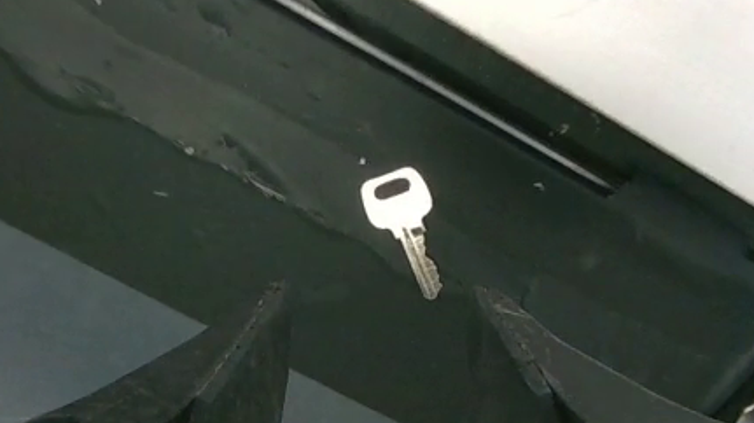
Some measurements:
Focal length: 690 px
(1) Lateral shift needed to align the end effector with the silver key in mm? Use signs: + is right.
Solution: 5
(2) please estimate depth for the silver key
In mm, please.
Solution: 258
